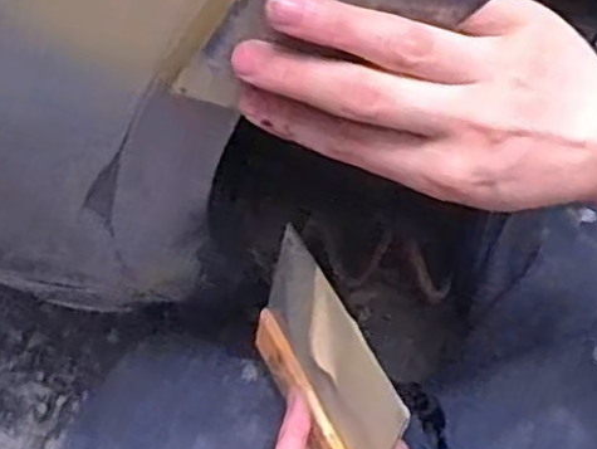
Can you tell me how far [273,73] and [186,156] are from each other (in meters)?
0.122

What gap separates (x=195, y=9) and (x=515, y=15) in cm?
12.0

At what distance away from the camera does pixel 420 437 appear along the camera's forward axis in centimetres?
53.9

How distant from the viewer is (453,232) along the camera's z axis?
83.1 cm

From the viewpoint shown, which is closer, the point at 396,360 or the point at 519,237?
the point at 519,237

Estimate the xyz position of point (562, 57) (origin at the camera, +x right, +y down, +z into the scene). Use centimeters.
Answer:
(10.0, -6.3, 29.6)

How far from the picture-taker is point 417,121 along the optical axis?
0.289m

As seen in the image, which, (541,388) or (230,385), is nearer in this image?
(541,388)

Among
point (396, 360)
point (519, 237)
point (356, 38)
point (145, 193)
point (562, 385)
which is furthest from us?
point (396, 360)

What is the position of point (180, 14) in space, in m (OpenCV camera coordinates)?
(-0.045, -0.079, 0.297)

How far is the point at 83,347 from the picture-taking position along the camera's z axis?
2.954ft

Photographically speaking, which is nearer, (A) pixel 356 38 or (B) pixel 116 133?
(A) pixel 356 38

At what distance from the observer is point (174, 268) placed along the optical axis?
548 millimetres

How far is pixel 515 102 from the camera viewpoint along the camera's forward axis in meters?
0.291

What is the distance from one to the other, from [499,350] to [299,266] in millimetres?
158

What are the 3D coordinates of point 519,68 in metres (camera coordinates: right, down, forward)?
(0.081, -0.057, 0.289)

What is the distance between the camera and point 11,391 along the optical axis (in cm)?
90.5

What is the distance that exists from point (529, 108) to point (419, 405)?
0.997 feet

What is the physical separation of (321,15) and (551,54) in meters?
0.090

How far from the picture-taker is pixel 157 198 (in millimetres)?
438

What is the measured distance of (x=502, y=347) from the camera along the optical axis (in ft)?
1.797

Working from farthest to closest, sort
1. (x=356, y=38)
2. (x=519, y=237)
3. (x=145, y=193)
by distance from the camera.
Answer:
(x=519, y=237), (x=145, y=193), (x=356, y=38)

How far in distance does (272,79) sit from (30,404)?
0.713 m
